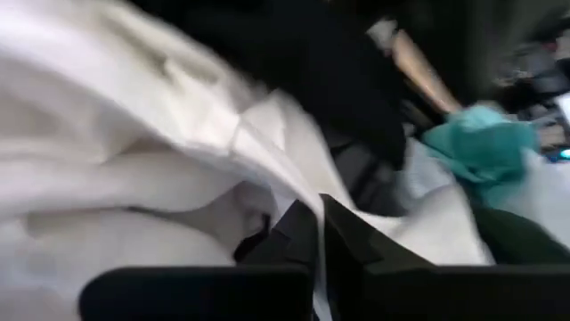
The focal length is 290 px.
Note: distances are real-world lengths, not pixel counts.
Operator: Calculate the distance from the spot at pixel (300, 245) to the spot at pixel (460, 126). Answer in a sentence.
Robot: The spot at pixel (300, 245) and the spot at pixel (460, 126) are 293mm apart.
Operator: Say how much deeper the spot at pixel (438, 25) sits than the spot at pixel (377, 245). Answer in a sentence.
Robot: The front-to-back separation from the spot at pixel (377, 245) back to the spot at pixel (438, 25) is 52mm.
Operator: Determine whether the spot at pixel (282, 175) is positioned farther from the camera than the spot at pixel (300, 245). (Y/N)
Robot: Y
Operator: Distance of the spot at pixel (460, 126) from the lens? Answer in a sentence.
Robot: Along the camera's viewing axis, the spot at pixel (460, 126) is 294mm out.
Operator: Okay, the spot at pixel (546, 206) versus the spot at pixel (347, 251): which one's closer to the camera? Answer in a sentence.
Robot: From the camera's viewpoint, the closer of the spot at pixel (546, 206) and the spot at pixel (347, 251) is the spot at pixel (347, 251).
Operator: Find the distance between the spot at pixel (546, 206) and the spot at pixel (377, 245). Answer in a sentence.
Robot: The spot at pixel (546, 206) and the spot at pixel (377, 245) are 246mm apart.
